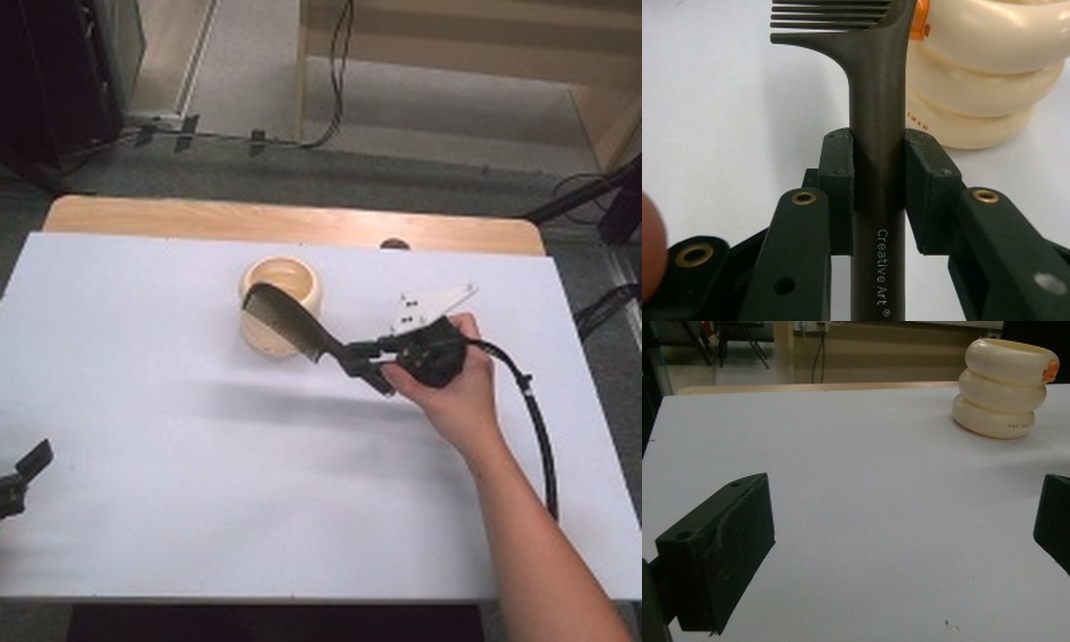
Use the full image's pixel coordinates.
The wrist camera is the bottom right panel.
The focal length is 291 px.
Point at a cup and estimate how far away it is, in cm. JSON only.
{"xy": [1002, 387], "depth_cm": 31.8}
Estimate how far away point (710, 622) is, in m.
0.064
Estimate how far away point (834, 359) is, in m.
1.533
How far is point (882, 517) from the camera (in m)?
0.212
